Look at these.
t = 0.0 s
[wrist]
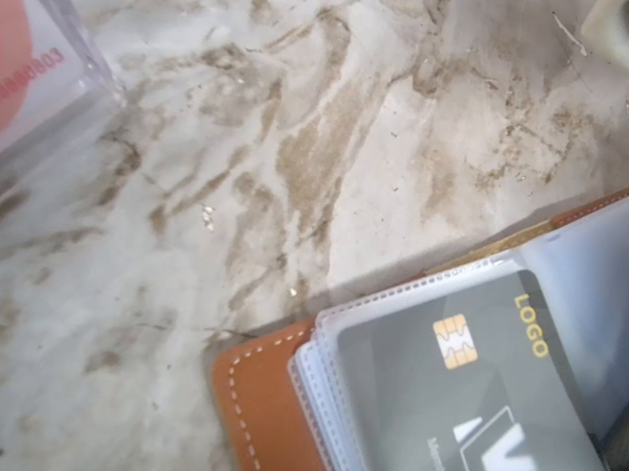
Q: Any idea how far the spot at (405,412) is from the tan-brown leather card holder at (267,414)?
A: 3.1 cm
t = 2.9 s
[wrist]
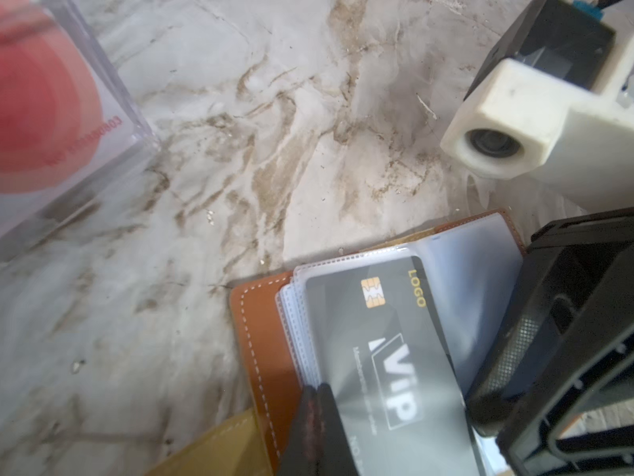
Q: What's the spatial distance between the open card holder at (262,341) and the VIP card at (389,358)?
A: 4.9 cm
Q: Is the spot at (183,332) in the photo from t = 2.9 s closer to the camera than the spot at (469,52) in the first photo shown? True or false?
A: true
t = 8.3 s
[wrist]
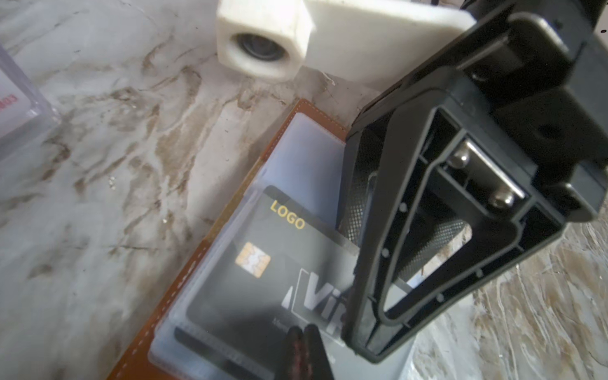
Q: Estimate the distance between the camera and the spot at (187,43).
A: 16.5 cm
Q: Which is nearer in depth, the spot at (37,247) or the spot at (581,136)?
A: the spot at (581,136)
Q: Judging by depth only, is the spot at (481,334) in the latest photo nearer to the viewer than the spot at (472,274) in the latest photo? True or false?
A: false
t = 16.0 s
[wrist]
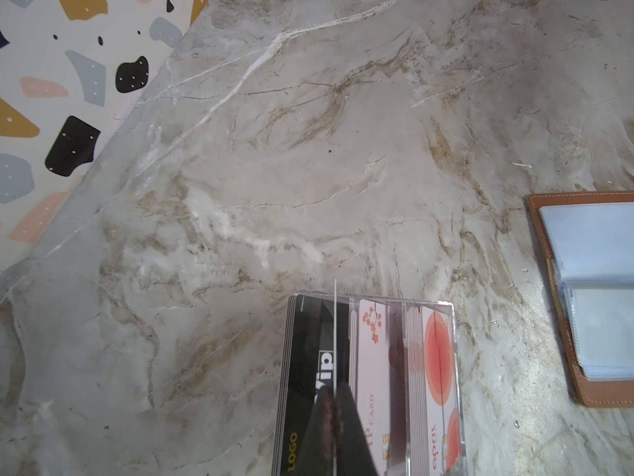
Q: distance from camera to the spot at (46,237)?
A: 25.9 cm
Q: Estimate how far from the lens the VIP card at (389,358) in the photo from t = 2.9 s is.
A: 10.2 cm
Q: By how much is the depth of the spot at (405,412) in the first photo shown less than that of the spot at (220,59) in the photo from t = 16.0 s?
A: 22.2 cm
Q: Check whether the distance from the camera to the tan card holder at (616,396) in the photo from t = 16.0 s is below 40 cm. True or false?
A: true
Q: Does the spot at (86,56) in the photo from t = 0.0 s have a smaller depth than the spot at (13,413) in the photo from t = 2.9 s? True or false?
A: false
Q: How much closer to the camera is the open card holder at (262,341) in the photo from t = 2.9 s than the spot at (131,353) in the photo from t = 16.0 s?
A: 12.0 cm
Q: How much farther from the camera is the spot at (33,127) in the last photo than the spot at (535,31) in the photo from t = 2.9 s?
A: 16.8 cm
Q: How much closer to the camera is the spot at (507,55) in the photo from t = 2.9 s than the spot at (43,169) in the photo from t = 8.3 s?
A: 2.4 cm
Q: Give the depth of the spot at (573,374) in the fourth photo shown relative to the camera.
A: 17.8 cm
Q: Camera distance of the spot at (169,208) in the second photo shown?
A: 10.9 cm
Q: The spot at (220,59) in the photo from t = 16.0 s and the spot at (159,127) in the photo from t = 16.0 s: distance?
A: 10.1 cm
